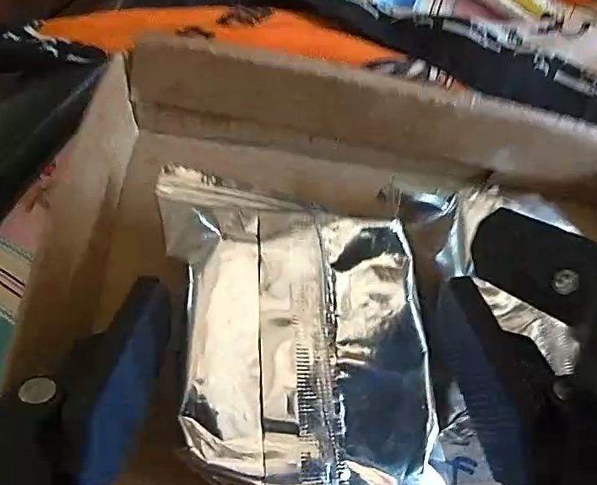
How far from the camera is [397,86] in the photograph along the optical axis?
14.9 centimetres

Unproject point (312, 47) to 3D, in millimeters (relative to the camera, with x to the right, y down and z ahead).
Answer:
(5, -78, 198)

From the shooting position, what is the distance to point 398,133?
0.159 meters

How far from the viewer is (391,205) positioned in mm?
153

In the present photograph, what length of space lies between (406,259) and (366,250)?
0.012 m

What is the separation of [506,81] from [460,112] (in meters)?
0.075

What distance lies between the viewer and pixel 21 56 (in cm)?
17.8

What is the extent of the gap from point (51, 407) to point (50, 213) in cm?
5.0

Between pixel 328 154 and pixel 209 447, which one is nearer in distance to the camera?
pixel 209 447

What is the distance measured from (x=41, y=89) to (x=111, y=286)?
91mm

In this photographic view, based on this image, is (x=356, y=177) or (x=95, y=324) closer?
(x=95, y=324)

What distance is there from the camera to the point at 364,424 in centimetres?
11.5

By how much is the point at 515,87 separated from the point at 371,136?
96mm

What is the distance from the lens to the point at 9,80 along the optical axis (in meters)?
0.180

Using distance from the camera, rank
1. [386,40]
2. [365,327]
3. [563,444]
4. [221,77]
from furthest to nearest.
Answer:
[386,40] → [221,77] → [365,327] → [563,444]

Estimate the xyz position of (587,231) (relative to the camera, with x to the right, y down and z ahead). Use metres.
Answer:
(0.116, 0.000, 0.187)

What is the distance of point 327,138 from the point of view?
0.524ft

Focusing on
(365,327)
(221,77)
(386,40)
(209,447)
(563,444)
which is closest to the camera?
(563,444)

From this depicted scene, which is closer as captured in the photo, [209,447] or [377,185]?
[209,447]

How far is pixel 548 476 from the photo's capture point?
63 mm

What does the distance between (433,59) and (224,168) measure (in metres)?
0.111

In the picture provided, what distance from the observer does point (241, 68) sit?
143mm

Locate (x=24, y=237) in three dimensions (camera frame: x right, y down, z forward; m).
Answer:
(-0.090, 0.002, 0.155)
